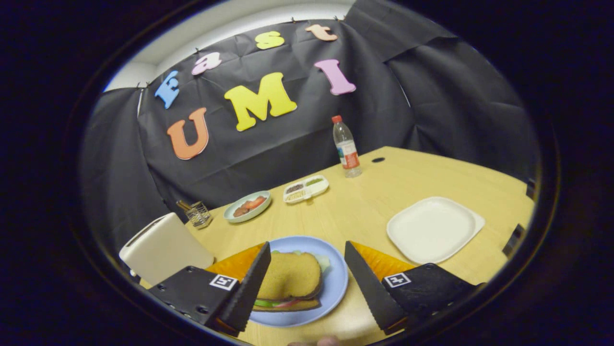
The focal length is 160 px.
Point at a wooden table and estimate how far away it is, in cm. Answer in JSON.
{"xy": [364, 206], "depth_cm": 33.6}
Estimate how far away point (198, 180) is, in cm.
76.2
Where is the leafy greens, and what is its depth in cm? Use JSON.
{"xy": [322, 261], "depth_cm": 18.4}
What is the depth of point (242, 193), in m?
0.841
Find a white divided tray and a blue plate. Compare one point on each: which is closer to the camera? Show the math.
White divided tray: pixel (306, 188), depth ≈ 54.9 cm
Blue plate: pixel (336, 283), depth ≈ 14.1 cm
Compare the depths: 14.1 < 54.9
Closer to the camera: blue plate
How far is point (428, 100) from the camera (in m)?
0.588
